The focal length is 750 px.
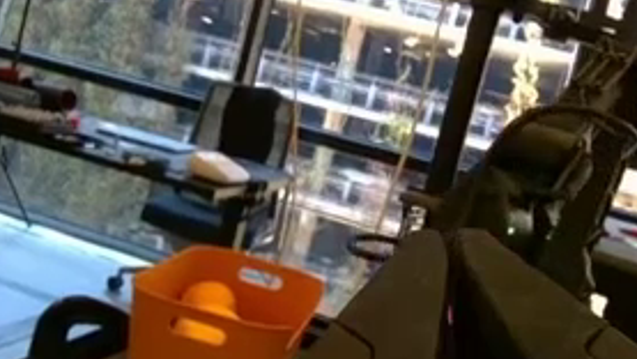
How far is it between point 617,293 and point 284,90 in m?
2.490

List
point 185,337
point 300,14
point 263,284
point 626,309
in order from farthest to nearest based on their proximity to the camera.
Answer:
point 300,14 → point 626,309 → point 263,284 → point 185,337

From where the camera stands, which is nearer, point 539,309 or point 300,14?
point 539,309

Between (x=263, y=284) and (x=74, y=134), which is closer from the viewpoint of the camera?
(x=263, y=284)

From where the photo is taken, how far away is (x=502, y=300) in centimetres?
8.1

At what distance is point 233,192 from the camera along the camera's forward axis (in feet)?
7.246

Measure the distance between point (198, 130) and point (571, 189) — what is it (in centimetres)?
291.7

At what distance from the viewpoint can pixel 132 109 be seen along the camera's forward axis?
11.590ft

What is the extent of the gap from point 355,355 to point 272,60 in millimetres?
3375

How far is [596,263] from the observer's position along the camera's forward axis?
3.436ft

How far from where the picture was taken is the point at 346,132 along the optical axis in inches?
131.60

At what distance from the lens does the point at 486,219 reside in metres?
0.551

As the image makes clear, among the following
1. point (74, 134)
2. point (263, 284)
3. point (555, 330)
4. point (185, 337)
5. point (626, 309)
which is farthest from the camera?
point (74, 134)

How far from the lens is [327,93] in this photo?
335.4 cm

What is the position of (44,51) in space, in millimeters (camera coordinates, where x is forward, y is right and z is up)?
(3637, -1298, 614)

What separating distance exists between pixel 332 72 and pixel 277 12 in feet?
1.220

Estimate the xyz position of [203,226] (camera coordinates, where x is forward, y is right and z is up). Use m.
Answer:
(2.731, -0.405, -0.165)

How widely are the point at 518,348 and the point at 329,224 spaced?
3.316 metres

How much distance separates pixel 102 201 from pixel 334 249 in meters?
1.148

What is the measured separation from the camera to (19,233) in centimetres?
374.5

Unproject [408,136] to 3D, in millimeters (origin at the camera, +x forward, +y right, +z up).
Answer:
(3267, 401, 190)

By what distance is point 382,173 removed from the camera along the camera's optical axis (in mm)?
3303
